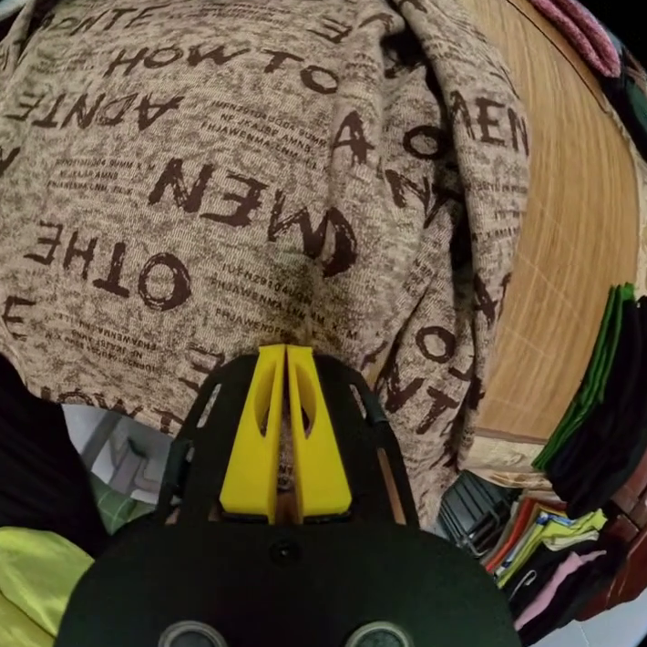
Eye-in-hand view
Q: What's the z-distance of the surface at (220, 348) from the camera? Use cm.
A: 15.3 cm
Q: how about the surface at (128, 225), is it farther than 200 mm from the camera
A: nope
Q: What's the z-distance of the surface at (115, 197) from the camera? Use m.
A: 0.118 m
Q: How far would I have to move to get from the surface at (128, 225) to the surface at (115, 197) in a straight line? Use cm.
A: 2.3 cm
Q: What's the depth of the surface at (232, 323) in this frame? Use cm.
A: 15.1 cm
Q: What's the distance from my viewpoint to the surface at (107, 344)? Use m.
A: 0.136 m
